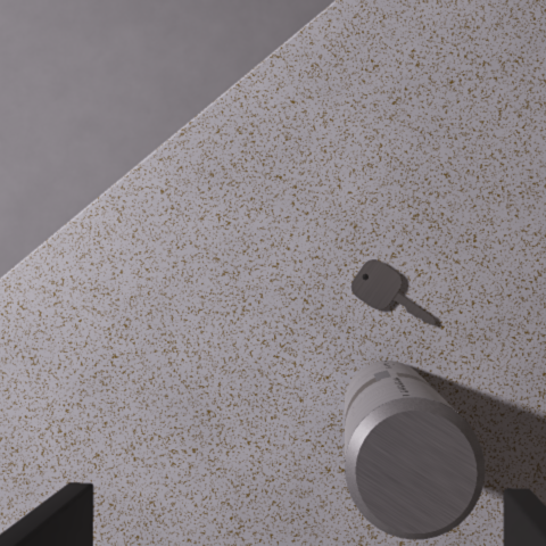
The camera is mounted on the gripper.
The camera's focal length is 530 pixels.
fingertips to the can along approach axis	6 cm.
the key forward distance from tips along the gripper's pointing direction	19 cm.
the point at (10, 295)/the point at (190, 362) closer to jaws	The point at (190, 362).
lateral and vertical end effector move to the key	4 cm right / 6 cm up.
required lateral move for the can	Right.
